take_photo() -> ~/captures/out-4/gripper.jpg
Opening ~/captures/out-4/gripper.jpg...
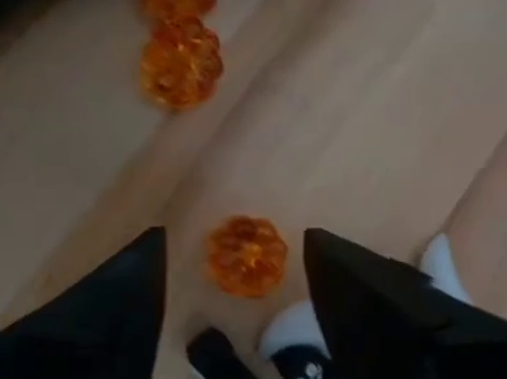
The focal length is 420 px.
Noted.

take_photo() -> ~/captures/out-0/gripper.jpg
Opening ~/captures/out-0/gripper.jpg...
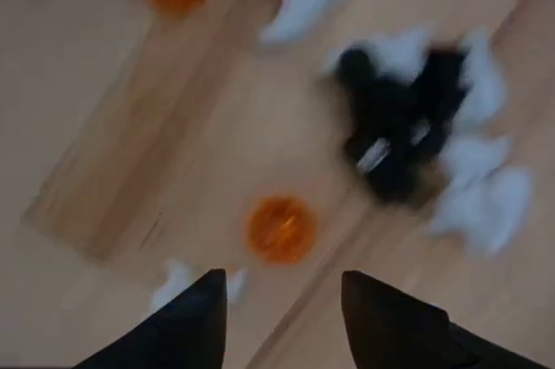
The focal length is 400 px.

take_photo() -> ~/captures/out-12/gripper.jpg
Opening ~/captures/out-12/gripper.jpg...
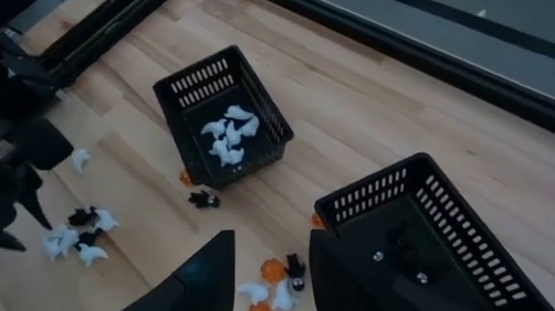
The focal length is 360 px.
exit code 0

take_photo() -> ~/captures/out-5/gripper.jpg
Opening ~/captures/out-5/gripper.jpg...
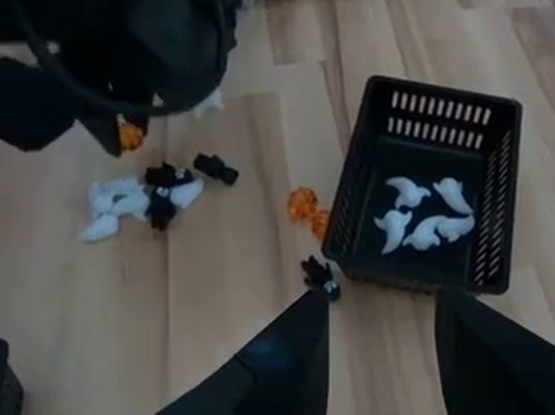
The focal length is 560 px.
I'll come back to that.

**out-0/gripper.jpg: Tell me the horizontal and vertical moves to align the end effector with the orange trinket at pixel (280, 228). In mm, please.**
Left: 2 millimetres, up: 7 millimetres

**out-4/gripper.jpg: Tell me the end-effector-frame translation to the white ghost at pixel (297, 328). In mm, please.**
Right: 17 millimetres, down: 29 millimetres, forward: 5 millimetres

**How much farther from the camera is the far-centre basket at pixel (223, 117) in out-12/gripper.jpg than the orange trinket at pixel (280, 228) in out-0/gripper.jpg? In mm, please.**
317 millimetres

